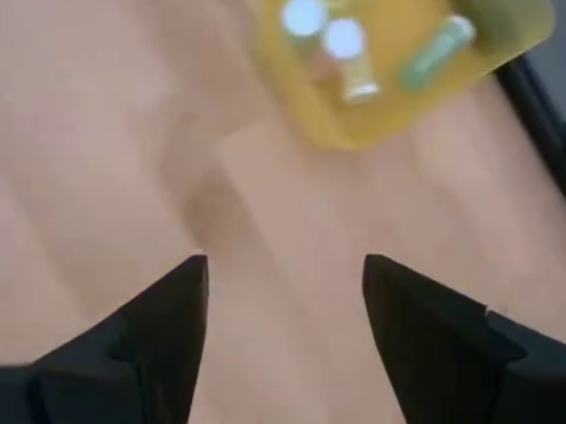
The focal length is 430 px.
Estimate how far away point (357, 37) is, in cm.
27.9
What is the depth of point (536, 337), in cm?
6.5
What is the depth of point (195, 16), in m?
0.320
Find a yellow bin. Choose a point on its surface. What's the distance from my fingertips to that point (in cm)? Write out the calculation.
Where the fingertips would meet: pixel (285, 275), depth ≈ 10.9 cm
Yellow bin: pixel (402, 62), depth ≈ 34.6 cm
Forward = object depth − fingertip depth = 34.6 − 10.9 = 23.7 cm
Right of the fingertips ≈ 11.9 cm
Down from the fingertips ≈ -13.3 cm
Straight-line distance = √(forward² + right² + down²) = √(23.7² + 11.9² + (-13.3)²) = 29.7 cm
